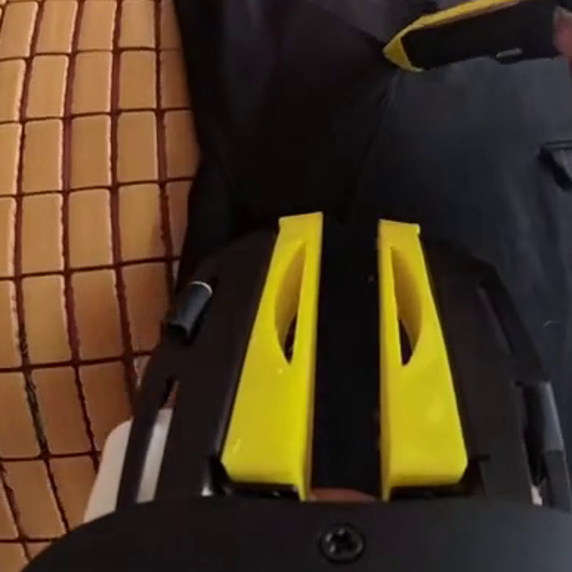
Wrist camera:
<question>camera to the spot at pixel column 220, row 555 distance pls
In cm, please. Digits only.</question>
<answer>5</answer>
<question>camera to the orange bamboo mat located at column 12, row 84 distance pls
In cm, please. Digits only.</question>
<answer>17</answer>
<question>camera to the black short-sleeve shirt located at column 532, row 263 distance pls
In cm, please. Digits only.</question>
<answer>21</answer>
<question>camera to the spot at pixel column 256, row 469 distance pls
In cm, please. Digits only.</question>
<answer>7</answer>
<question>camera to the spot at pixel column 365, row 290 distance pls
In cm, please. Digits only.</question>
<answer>19</answer>
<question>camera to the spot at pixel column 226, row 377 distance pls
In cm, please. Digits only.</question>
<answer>8</answer>
